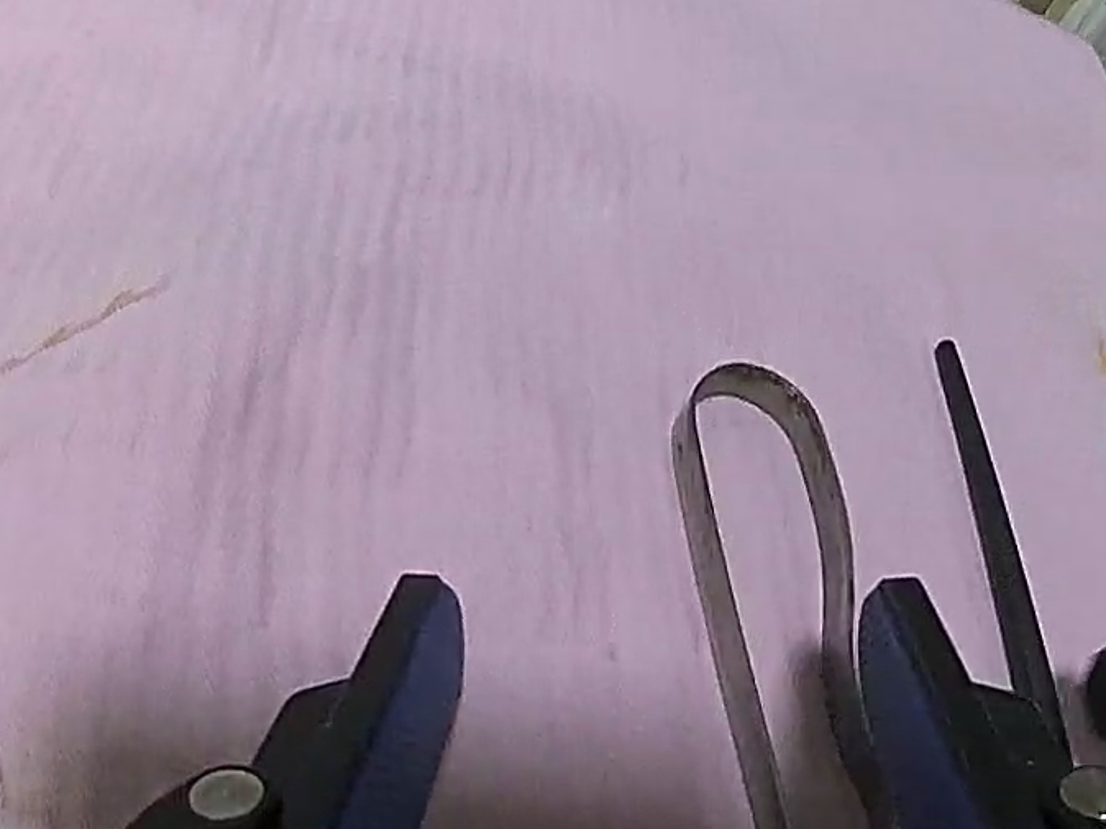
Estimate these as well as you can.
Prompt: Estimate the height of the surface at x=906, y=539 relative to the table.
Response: ~0.0 centimetres.

